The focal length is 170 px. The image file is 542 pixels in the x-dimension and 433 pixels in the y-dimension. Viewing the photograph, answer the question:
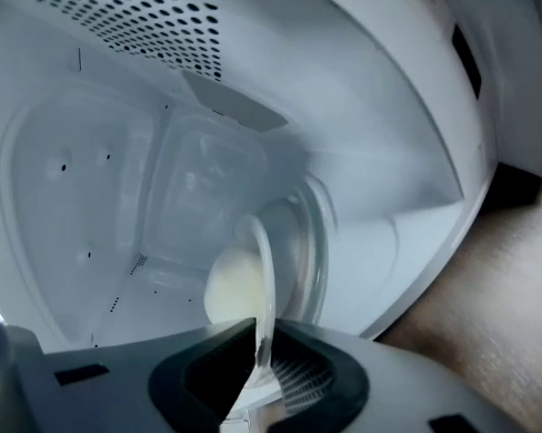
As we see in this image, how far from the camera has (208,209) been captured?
29.8cm

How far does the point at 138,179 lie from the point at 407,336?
342 mm

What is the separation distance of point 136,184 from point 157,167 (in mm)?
47

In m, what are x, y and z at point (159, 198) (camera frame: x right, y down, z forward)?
(-0.195, -0.037, 0.264)

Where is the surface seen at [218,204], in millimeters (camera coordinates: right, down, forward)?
(-95, -22, 298)

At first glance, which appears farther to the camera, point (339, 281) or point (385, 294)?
point (339, 281)

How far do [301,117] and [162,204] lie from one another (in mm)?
281

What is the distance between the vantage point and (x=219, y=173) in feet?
0.908

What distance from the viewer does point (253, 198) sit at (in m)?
0.290

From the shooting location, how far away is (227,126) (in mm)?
240

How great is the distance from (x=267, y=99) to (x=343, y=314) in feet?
0.389

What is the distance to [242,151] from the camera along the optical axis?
0.267 metres

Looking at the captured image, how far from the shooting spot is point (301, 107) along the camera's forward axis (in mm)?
74

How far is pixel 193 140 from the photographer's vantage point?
0.805 ft

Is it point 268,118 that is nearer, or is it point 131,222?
point 268,118

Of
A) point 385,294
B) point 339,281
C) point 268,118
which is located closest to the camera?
point 385,294

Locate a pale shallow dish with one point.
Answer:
[241, 280]

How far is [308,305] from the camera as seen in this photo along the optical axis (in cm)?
9.8
